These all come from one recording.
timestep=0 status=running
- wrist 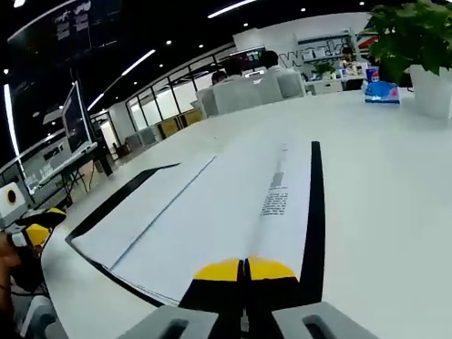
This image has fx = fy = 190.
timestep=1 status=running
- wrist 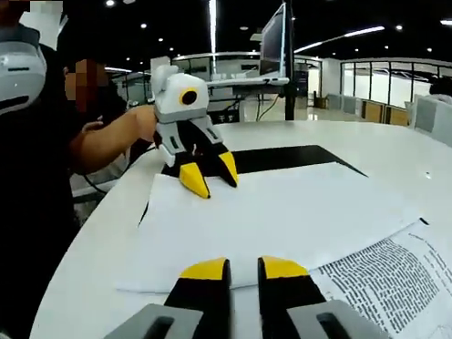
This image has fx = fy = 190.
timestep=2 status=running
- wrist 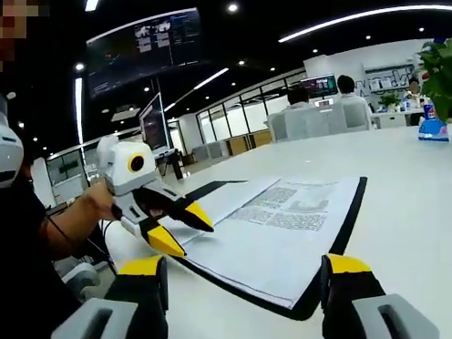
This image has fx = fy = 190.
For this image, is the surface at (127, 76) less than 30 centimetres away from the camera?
No
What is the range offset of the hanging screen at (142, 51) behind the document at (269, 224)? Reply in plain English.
The gap is 46.6 centimetres.
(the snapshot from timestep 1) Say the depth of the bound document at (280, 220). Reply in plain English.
Maybe 17.7 centimetres.
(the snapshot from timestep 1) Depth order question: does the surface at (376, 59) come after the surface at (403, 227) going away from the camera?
Yes
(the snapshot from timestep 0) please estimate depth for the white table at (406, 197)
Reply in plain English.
Estimated at 12.2 centimetres.
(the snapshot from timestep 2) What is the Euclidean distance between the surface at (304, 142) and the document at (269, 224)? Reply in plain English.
Approximately 88.1 centimetres.
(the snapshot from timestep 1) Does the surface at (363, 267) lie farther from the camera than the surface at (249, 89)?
No
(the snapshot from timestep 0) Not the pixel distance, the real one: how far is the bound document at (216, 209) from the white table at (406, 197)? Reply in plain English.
approx 21.2 centimetres
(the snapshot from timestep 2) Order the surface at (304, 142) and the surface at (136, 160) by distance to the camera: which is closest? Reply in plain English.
The surface at (136, 160).
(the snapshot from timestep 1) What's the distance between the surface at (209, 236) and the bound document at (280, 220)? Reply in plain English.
Looks like 6.9 centimetres.
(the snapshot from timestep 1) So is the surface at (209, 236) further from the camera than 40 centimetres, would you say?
No
